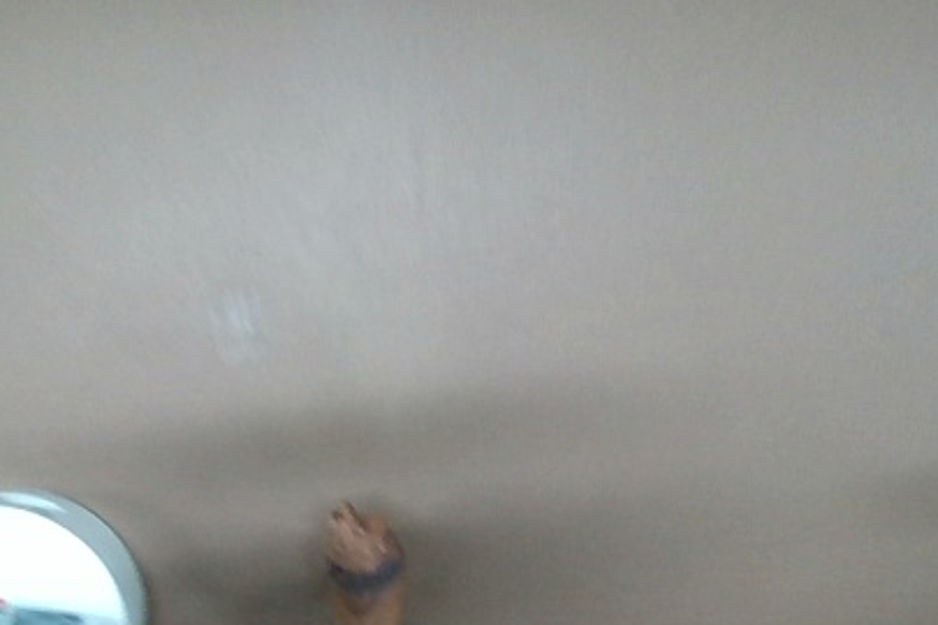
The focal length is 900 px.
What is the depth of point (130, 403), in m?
0.432
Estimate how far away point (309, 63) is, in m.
0.413
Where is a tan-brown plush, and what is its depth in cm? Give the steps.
Position in the image: (364, 552)
Opposite edges: (335, 620), (402, 613)
Apparent size = √((402 − 335)² + (620 − 613)²) = 67 px
Physical size ≈ 3.0 cm
Depth = focal length × physical size / apparent size = 900 × 3.0 / 67 = 40.3 cm
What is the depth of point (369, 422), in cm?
43.4
